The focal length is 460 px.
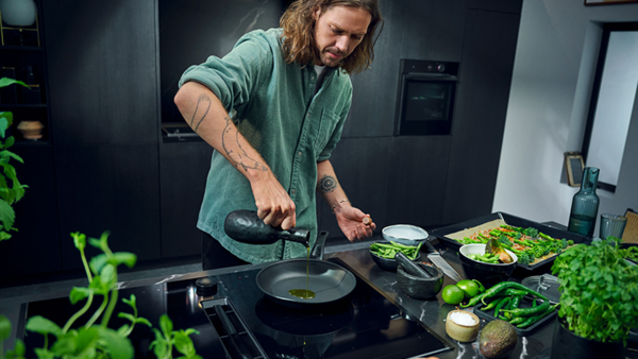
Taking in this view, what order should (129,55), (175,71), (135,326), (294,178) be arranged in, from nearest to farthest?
(135,326) < (294,178) < (129,55) < (175,71)

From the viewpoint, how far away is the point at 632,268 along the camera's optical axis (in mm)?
818

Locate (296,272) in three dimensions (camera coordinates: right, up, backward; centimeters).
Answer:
(-7, -27, -134)

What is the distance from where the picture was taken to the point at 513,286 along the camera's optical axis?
1.23 meters

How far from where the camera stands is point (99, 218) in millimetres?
2967

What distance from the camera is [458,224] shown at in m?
1.86

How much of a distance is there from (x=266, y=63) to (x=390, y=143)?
2517mm

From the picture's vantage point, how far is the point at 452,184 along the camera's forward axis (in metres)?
4.20

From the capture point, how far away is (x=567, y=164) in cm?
386

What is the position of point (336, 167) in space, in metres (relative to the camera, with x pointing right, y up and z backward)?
(0.14, 0.10, -3.63)

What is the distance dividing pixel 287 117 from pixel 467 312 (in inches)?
32.4

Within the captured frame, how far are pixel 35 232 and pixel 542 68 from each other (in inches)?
161

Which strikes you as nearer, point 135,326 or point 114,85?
point 135,326

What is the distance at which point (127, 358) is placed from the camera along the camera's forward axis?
420mm

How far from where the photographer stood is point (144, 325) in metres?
1.04

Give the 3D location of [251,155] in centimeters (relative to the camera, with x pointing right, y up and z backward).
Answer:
(-18, 7, -125)

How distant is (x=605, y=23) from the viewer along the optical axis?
12.2 ft

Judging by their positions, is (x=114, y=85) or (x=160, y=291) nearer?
(x=160, y=291)

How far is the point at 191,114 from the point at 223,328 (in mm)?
553

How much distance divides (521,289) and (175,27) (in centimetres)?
298

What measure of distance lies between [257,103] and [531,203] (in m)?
3.54

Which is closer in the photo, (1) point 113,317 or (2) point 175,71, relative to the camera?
(1) point 113,317

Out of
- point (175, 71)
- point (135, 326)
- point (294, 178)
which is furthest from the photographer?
point (175, 71)
